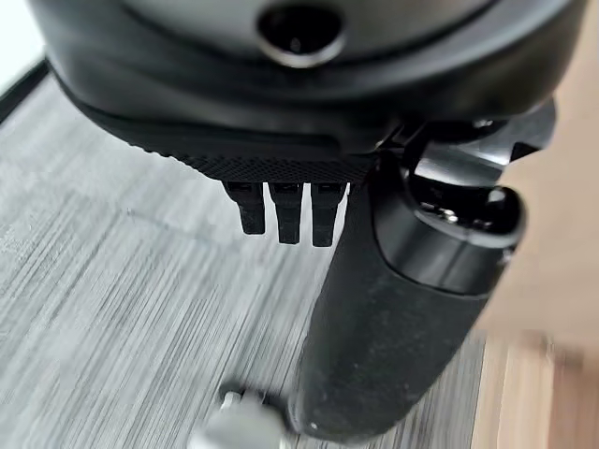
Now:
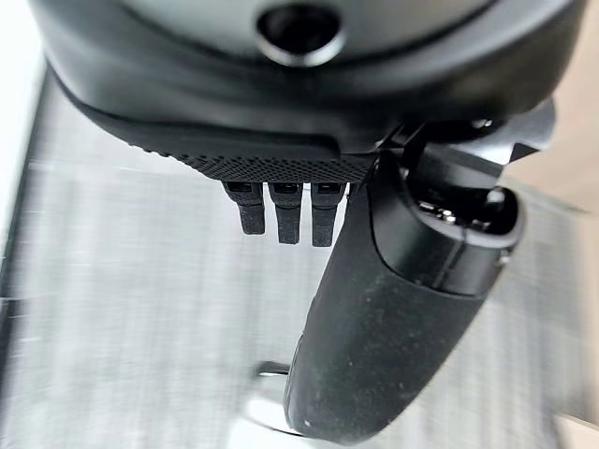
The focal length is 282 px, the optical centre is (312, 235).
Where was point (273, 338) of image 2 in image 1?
[130, 406]
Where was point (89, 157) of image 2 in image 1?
[41, 167]
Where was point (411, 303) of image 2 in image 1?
on the gripper
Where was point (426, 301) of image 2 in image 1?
on the gripper
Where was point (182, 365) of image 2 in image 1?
[25, 401]
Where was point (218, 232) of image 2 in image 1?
[125, 273]
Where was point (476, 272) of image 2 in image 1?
on the gripper
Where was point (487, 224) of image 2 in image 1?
on the gripper
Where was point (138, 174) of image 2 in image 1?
[76, 195]
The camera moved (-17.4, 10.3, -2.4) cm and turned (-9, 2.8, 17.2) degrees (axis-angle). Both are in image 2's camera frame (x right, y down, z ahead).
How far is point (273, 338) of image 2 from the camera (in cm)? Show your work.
Match in image 1: (130, 406)
Lens distortion: small
With the camera's turn undone = (130, 406) rotated by (9, -2.8, -17.2) degrees = (177, 398)
Parallax in x = 177 − 273 = -96 px
Pixels from centre = 177 − 312 = -135 px
Depth = (focal length × move right − pixels from centre × move ahead) / parallax = (282 × (-17.4) − (-135) × (-2.4)) / (-96) = (-4906.8 − 324) / (-96) = -5230.8 / (-96) = 54.5 cm
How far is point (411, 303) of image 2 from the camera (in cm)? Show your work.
Match in image 1: it moves with the camera, so can't triangulate
Depth by eye ≈ 6.3 cm
